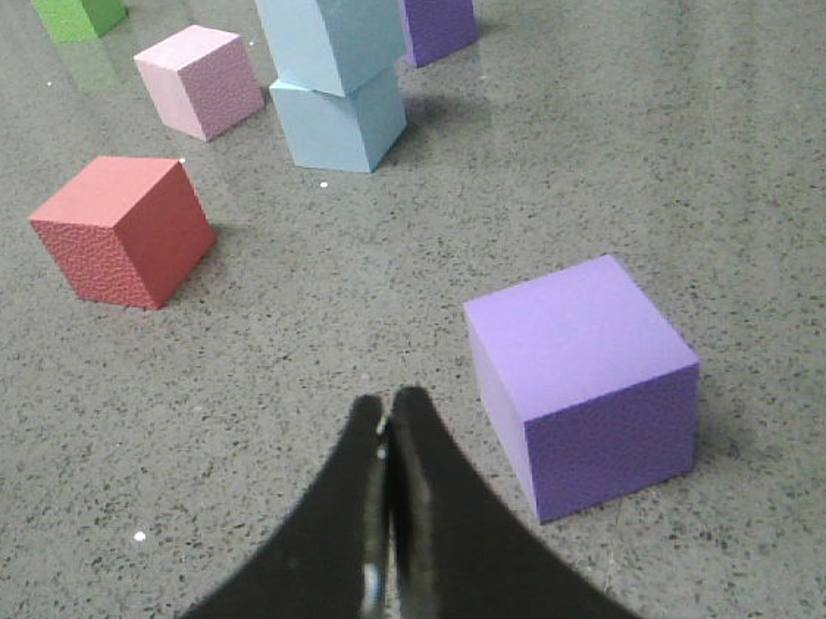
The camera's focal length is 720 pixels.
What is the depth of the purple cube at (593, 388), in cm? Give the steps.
True size ≈ 8.3 cm
Endpoints: (553, 274), (630, 492)
Size in pixels = √((630 − 553)² + (492 − 274)²) = 231 px
Depth = focal length × true size ÷ size in pixels = 720 × 8.3 ÷ 231 = 25.9 cm
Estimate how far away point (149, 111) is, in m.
0.61
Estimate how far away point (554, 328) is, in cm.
25.6
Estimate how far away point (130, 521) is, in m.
0.30
